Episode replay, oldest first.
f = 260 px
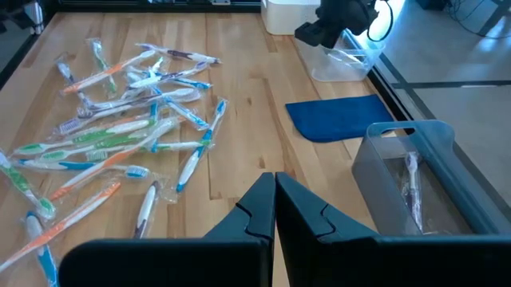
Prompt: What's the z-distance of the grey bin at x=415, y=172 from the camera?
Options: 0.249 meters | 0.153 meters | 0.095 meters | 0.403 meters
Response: 0.403 meters

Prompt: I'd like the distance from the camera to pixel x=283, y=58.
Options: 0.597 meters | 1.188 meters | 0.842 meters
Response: 0.597 meters

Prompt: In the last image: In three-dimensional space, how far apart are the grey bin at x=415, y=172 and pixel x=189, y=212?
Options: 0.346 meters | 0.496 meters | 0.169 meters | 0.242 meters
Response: 0.346 meters

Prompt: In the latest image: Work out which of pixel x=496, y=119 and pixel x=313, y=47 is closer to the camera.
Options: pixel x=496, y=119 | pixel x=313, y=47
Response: pixel x=313, y=47

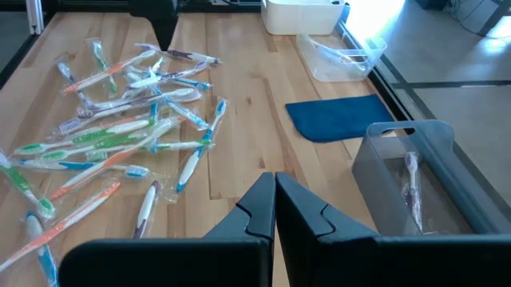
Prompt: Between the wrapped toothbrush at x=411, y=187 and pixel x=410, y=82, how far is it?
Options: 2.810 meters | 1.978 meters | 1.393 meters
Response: 1.978 meters

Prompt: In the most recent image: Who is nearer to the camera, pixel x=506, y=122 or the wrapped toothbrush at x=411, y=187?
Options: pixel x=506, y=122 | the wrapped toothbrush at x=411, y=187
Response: the wrapped toothbrush at x=411, y=187

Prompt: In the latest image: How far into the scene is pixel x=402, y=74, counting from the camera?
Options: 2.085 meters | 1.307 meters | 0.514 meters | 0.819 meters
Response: 2.085 meters

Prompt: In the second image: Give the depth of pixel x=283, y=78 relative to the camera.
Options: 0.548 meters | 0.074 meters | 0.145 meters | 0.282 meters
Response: 0.548 meters

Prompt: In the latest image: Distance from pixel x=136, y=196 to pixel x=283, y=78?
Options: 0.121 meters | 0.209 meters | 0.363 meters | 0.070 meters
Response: 0.363 meters

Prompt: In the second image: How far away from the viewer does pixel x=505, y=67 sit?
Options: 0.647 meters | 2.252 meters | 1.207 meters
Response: 2.252 meters

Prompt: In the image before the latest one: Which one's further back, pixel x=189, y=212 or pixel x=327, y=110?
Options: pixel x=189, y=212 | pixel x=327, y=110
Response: pixel x=327, y=110

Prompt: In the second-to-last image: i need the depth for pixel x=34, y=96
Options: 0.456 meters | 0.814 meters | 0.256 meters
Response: 0.456 meters

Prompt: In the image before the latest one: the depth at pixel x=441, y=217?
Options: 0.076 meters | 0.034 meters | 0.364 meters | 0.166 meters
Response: 0.364 meters

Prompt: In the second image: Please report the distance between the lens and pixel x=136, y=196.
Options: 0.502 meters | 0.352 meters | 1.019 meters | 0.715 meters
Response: 0.352 meters

